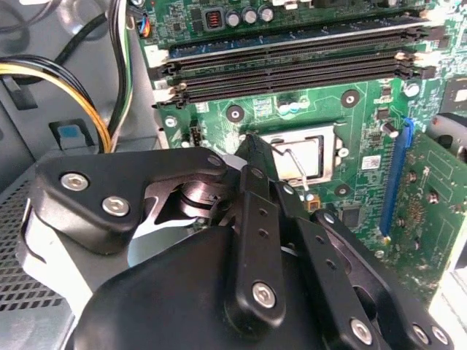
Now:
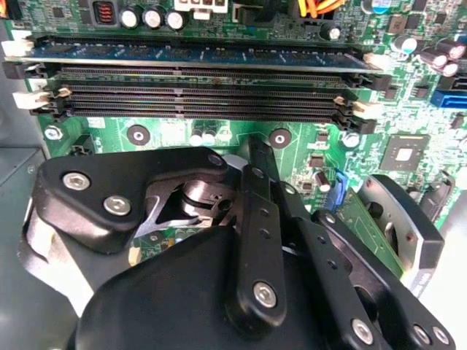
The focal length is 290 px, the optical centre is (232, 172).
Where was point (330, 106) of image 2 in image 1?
[391, 62]
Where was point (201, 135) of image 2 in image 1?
[286, 105]
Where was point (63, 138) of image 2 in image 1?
[177, 125]
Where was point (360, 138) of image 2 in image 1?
[420, 86]
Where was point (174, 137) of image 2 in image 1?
[263, 111]
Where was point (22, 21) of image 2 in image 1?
[152, 38]
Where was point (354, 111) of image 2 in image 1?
[415, 61]
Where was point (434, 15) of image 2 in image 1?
out of view
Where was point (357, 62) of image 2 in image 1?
[412, 18]
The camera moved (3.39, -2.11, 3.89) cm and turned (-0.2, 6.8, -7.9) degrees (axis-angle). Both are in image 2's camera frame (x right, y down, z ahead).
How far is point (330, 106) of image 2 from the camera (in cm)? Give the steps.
Match in image 1: (391, 62)
Lens distortion: small
Corrected for the turn = (391, 62) rotated by (0.2, -6.8, 7.9) degrees = (362, 87)
Shift in x = 362 - 330 = 32 px
Pixels from centre = 362 - 232 = 130 px
Depth = (focal length * move right - pixels from centre * move ahead) / shift = (290 * 3.39 - 130 * 3.89) / 32 = (983.1 - 505.7) / 32 = 477.4 / 32 = 14.9 cm
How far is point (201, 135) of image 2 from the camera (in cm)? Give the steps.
Match in image 1: (286, 105)
Lens distortion: small
Corrected for the turn = (286, 105) rotated by (0.2, -6.8, 7.9) degrees = (260, 111)
Shift in x = 260 - 201 = 59 px
Pixels from centre = 260 - 232 = 28 px
Depth = (focal length * move right - pixels from centre * move ahead) / shift = (290 * 3.39 - 28 * 3.89) / 59 = (983.1 - 108.92) / 59 = 874.18 / 59 = 14.8 cm
